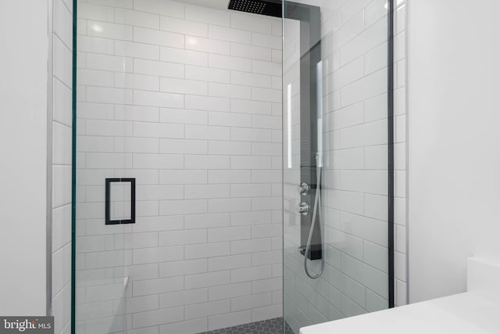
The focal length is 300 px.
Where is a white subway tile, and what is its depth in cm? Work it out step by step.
Position in the image: (157, 285)
Opposite edges: (132, 289), (183, 282)
Size in pixels = √((183 − 132)² + (289 − 282)²) = 51 px
Real size ≈ 30.0 cm
Depth = focal length × real size ÷ size in pixels = 300 × 30.0 ÷ 51 = 176.5 cm
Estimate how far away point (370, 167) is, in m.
1.068
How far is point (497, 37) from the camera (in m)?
0.804
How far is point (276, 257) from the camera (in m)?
1.993
